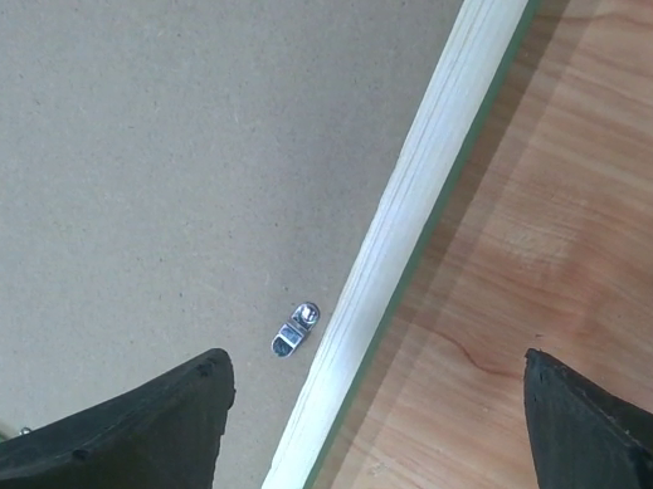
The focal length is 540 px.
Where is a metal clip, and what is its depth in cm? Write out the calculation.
Location: (297, 329)
Edge pixels: (275, 354), (316, 305)
Apparent size = √((316 − 275)² + (354 − 305)²) = 64 px
True size ≈ 2.4 cm
Depth = focal length × true size / apparent size = 540 × 2.4 / 64 = 20.2 cm
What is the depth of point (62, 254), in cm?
21.1
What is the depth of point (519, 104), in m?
0.156
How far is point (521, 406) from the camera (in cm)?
18.3
